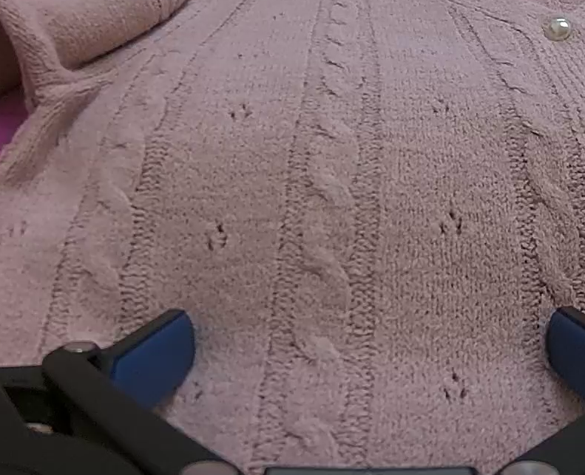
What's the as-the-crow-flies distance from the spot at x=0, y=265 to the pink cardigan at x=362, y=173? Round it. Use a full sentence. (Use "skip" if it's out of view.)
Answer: The distance of the spot at x=0, y=265 from the pink cardigan at x=362, y=173 is about 12 centimeters.
